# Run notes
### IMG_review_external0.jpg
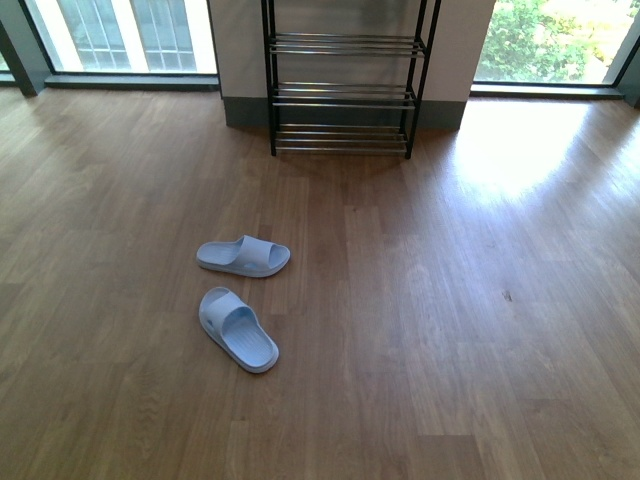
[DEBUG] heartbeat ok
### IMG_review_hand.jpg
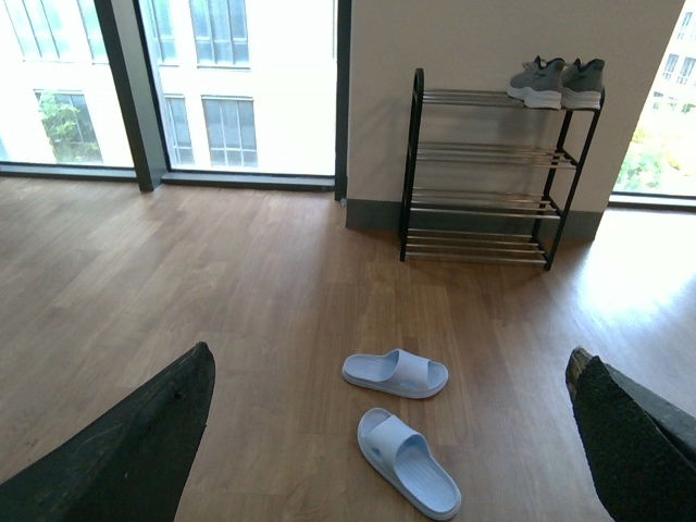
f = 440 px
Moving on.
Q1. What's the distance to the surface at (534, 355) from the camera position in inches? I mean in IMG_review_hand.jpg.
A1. approx. 36 inches

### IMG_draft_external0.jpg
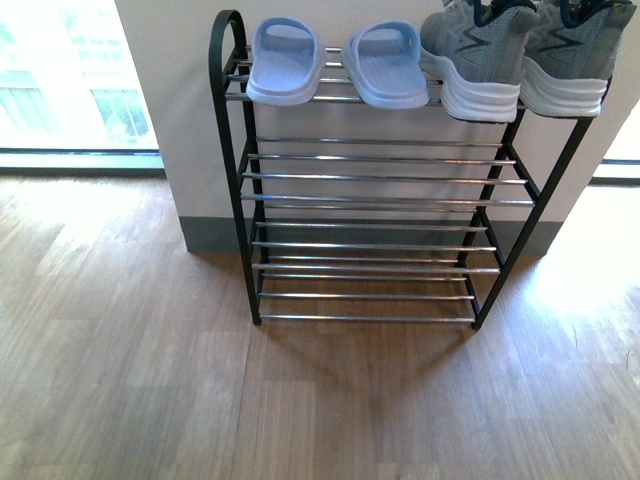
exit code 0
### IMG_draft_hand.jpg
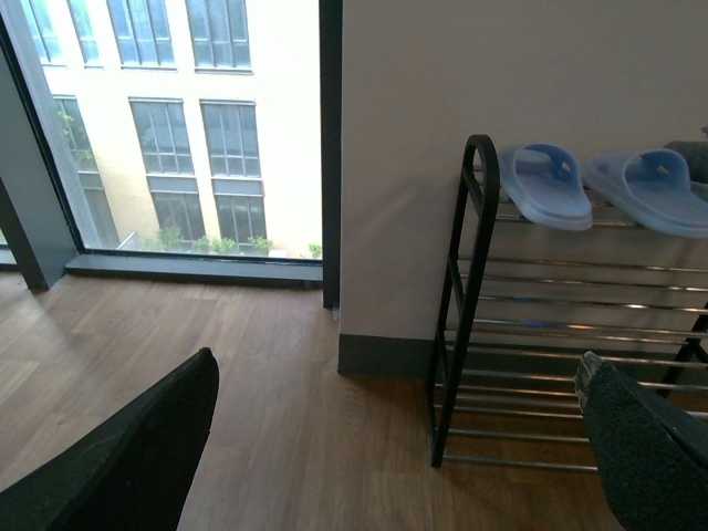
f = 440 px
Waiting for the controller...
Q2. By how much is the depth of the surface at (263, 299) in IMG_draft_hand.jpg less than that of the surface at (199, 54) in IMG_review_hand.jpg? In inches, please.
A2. 20 inches

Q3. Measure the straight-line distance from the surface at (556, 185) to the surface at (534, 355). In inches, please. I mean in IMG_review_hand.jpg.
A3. approx. 25 inches

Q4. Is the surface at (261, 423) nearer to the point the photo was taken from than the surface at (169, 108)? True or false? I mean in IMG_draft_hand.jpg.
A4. true

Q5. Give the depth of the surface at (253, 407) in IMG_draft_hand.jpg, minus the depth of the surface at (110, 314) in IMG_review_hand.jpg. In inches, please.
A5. -6 inches

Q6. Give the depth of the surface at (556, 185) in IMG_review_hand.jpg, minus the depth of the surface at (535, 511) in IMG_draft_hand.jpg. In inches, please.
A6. 24 inches

